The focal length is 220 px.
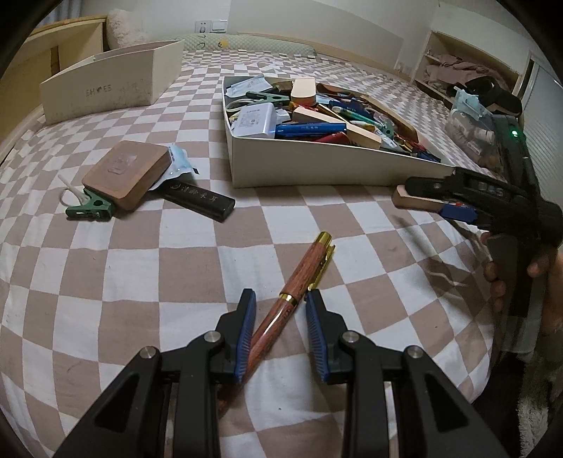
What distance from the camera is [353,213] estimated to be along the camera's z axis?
0.184 m

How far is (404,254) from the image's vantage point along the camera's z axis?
16.2 cm

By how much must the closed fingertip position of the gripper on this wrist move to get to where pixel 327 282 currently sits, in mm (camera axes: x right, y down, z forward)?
(31, -8, 5)

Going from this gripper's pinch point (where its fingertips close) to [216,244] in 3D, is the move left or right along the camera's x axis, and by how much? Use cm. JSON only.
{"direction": "left", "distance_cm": 4.1}

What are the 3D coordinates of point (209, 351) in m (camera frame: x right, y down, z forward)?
(-0.025, 0.039, 0.068)

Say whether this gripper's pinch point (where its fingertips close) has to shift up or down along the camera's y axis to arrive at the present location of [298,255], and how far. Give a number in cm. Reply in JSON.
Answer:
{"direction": "up", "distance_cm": 2.6}

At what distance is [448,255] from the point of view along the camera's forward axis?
171mm

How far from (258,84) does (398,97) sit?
2.491 ft

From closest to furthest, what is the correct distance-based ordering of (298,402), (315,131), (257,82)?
(298,402) → (315,131) → (257,82)

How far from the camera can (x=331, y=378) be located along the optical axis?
0.205 ft

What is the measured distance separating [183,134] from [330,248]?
221mm

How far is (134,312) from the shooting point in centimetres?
9.4

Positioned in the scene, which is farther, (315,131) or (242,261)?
(315,131)

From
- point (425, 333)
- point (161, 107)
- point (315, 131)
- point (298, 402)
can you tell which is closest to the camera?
point (298, 402)

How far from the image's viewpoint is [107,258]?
0.357ft

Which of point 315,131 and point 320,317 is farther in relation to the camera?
point 315,131

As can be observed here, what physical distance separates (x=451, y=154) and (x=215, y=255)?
602 mm

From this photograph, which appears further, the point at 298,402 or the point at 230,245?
the point at 230,245

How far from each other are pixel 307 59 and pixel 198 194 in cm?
108.5

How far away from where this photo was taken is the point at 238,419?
72mm

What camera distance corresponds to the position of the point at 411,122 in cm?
46.8

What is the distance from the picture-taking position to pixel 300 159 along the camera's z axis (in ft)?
0.555

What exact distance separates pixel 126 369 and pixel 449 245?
10.87 inches

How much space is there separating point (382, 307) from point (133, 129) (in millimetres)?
346

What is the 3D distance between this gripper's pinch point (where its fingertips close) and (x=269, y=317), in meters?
0.024

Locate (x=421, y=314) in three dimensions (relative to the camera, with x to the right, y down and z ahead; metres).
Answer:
(0.104, 0.053, 0.127)

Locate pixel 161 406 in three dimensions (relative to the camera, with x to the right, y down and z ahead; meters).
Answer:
(-0.041, 0.057, 0.050)
